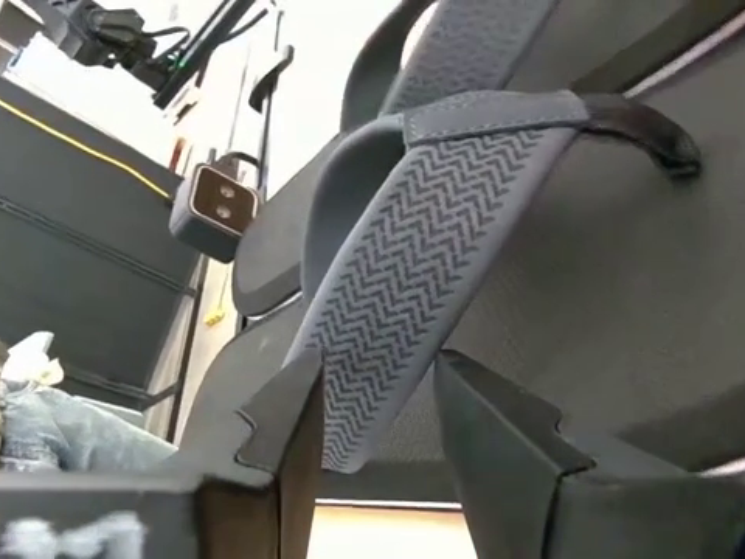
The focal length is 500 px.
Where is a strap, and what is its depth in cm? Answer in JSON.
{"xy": [485, 140], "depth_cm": 10.0}
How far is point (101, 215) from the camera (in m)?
2.196
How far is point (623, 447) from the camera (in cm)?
6.4
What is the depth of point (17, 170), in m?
2.034
